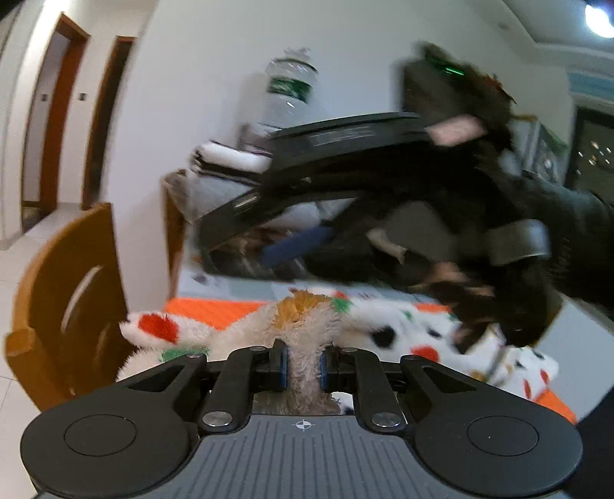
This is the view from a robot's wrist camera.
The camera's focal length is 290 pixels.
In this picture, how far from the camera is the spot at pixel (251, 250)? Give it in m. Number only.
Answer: 0.593
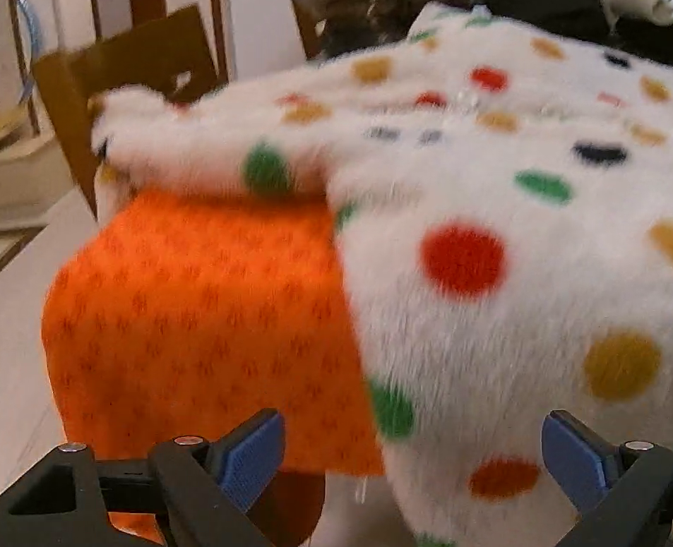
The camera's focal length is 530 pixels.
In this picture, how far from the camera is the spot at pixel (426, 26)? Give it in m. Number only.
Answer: 0.506
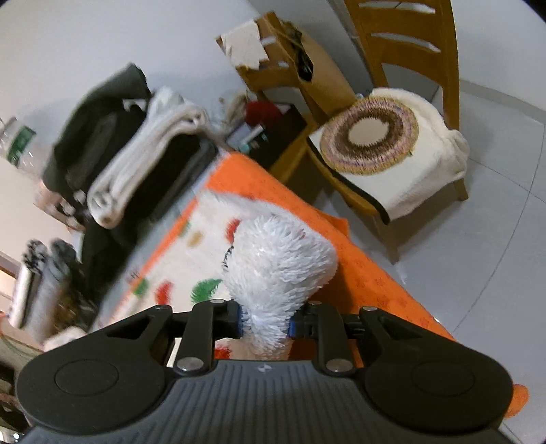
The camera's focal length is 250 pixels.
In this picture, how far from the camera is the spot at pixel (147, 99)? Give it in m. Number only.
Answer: 0.495
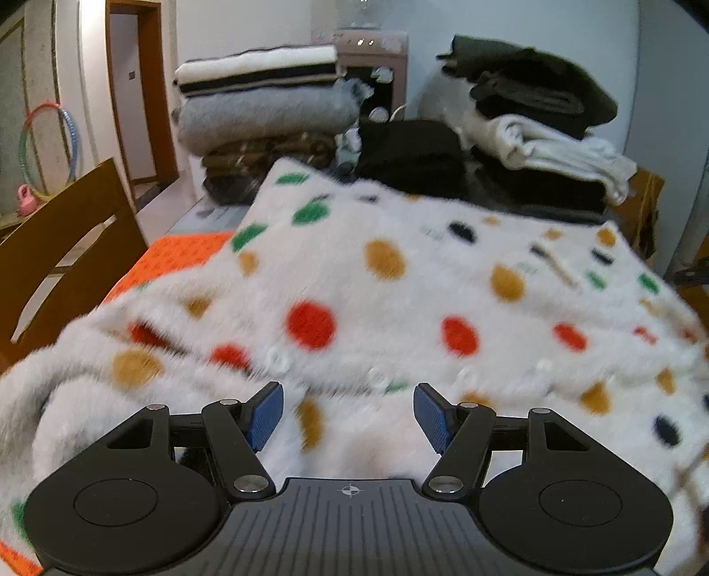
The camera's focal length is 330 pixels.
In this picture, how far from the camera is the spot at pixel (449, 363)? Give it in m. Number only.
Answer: 0.242
